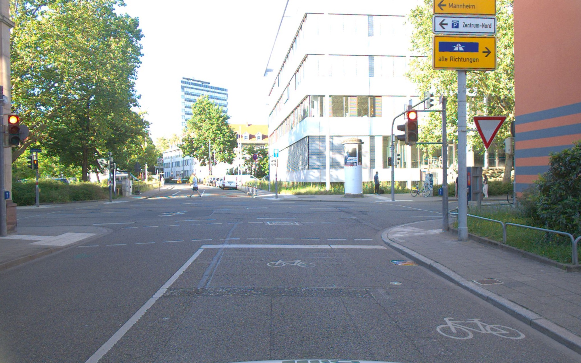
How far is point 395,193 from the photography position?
1563 inches

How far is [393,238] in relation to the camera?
12660mm

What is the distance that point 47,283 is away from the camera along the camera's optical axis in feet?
26.0

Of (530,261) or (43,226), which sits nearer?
(530,261)

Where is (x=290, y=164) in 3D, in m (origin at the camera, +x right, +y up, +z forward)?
(-0.67, 1.67, 61.97)

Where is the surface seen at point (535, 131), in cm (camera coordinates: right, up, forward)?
(800, 149, 1627)

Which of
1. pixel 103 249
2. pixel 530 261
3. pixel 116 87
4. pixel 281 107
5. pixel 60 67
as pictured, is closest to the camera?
pixel 530 261

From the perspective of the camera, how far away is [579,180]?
8.85 metres

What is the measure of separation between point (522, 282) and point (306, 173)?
4087cm

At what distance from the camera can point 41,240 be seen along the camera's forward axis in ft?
43.5

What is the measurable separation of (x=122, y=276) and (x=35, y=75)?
30714 millimetres

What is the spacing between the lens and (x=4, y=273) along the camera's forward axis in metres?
9.06

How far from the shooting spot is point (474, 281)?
7486mm

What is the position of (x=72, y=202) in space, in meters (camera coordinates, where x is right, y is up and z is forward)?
(-15.58, -1.59, 34.09)

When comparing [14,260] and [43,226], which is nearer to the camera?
[14,260]

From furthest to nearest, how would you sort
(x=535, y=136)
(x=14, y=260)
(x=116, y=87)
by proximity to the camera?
(x=116, y=87) > (x=535, y=136) > (x=14, y=260)

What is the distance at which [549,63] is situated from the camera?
1551 cm

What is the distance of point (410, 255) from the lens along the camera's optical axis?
34.1 feet

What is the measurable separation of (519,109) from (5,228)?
1666 centimetres

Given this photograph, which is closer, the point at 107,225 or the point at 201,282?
the point at 201,282

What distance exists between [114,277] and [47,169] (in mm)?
74354

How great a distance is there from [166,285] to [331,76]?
42.0 metres

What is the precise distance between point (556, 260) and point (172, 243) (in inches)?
330
